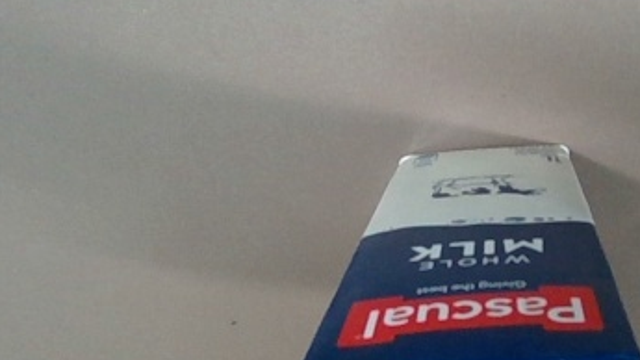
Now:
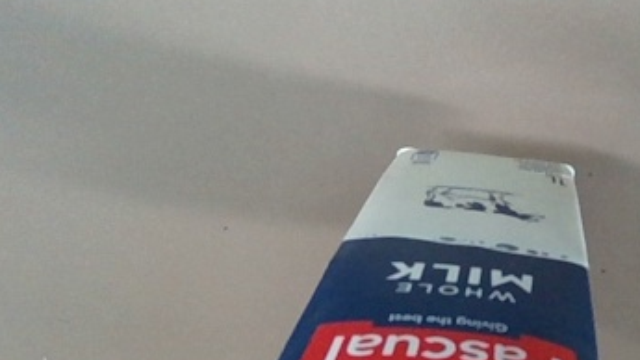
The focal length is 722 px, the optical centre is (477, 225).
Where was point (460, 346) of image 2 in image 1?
moved
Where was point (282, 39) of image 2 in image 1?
[303, 108]
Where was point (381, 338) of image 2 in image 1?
moved
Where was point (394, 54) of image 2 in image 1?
[433, 124]
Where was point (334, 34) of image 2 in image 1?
[364, 101]
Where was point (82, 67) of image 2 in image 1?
[67, 141]
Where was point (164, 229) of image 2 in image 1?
[162, 323]
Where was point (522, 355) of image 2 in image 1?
moved
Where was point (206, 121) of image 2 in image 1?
[213, 201]
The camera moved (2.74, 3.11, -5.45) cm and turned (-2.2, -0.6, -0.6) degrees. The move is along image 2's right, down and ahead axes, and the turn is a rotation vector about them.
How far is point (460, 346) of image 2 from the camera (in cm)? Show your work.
Same point in image 1: it moved, so can't triangulate
Estimated depth ≈ 15.0 cm
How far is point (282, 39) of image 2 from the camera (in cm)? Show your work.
Same point in image 1: (303, 108)
Lens distortion: small
With the camera's turn undone = (303, 108) rotated by (2.2, 0.6, 0.6) degrees = (311, 78)
Disparity in y = 78 - 39 = 39 px
Pixels from centre = 78 - 225 = -147 px
Depth = (focal length × move down - pixels from centre × move ahead) / disparity = (722 × 3.11 - (-147) × (-5.45)) / 39 = (2245.42 - 801.15) / 39 = 1444.27 / 39 = 37.0 cm
